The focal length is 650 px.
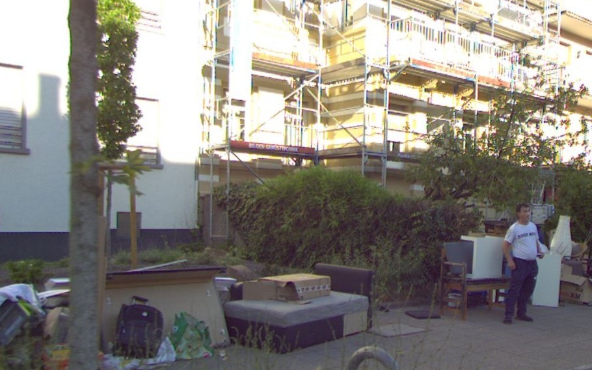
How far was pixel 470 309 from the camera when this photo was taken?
8.98 meters

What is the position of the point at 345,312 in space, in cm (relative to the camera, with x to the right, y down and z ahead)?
(57, 138, 717)

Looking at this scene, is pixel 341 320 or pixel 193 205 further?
pixel 193 205

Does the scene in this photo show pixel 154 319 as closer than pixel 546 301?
Yes

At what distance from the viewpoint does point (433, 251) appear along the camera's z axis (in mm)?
9681

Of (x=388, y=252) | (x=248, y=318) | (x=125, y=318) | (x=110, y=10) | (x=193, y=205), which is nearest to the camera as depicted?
(x=110, y=10)

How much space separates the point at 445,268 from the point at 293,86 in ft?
31.3

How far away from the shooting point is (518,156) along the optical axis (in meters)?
11.6

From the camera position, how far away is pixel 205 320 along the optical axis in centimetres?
614

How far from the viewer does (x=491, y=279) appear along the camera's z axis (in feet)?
28.4

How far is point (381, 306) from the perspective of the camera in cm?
886

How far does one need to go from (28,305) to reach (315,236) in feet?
23.5

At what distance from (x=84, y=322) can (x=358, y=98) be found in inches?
487

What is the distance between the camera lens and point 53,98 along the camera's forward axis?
12177 millimetres

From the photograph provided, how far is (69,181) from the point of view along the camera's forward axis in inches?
486

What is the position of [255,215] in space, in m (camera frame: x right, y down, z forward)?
(-0.83, 0.62, 13.50)

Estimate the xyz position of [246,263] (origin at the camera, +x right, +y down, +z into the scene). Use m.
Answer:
(-0.87, 1.35, 11.59)

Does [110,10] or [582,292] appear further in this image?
[582,292]

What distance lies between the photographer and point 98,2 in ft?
7.69

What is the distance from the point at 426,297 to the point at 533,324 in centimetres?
183

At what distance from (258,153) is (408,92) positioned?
173 inches

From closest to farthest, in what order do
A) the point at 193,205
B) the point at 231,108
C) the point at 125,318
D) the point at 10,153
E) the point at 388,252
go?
1. the point at 125,318
2. the point at 388,252
3. the point at 10,153
4. the point at 193,205
5. the point at 231,108

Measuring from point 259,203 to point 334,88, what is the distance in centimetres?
567
